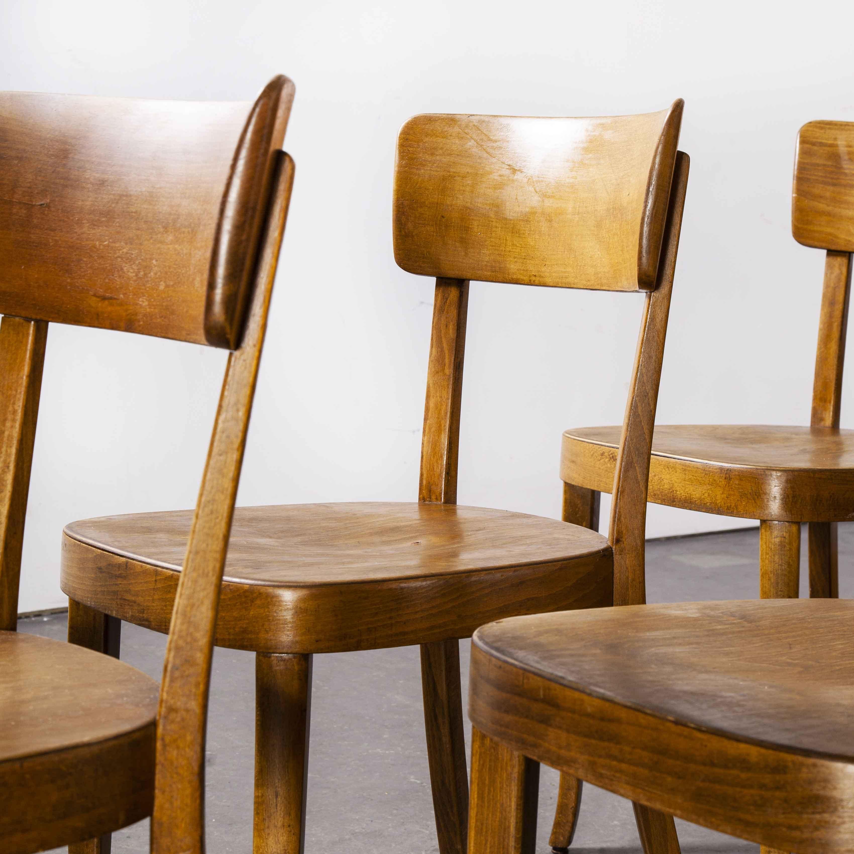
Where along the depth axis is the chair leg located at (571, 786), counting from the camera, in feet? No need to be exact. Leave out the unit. 6
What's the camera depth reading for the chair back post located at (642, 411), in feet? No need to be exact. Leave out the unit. 5
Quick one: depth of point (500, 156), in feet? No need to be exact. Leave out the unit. 6
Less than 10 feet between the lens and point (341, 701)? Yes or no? yes
